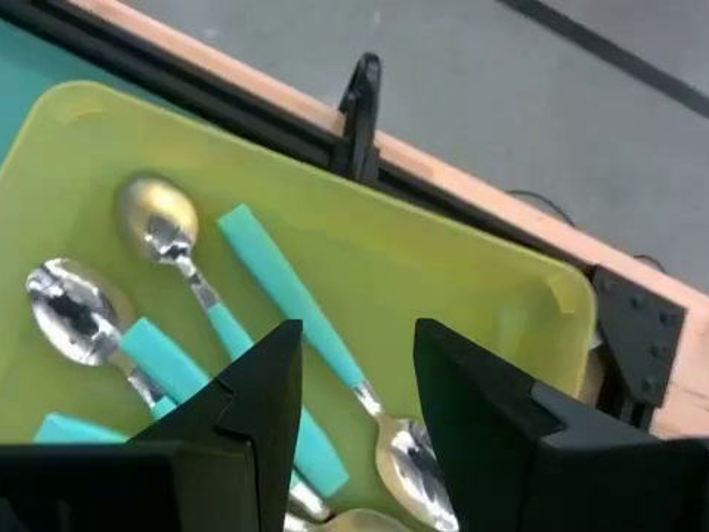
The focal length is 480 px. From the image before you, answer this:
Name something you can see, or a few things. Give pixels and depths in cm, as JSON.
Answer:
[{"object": "yellow-green tray", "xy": [76, 120], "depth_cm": 20.0}]

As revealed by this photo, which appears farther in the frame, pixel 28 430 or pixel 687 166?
pixel 687 166

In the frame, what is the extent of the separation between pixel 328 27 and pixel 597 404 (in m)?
1.200

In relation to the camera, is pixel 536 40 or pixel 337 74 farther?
pixel 536 40

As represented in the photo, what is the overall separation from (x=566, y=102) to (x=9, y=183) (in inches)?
56.89

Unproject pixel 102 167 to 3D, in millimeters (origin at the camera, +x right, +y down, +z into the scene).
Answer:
(-126, -49, 232)

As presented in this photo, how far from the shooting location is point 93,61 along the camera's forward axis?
0.251 m

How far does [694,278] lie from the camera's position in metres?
1.337

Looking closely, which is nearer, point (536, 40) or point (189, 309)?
point (189, 309)

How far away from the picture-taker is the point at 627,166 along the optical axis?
136.2cm

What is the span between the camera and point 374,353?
25.5 cm

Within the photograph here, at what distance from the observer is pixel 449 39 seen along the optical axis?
1.314 meters

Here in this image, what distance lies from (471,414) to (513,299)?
0.193 meters

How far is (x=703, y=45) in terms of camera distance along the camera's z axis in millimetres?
1517

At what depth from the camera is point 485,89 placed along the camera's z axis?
1.306 meters

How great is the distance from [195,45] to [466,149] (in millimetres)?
1074

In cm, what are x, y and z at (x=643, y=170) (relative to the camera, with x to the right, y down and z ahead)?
(79.5, -26.3, 137.2)

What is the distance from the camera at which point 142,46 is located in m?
0.247
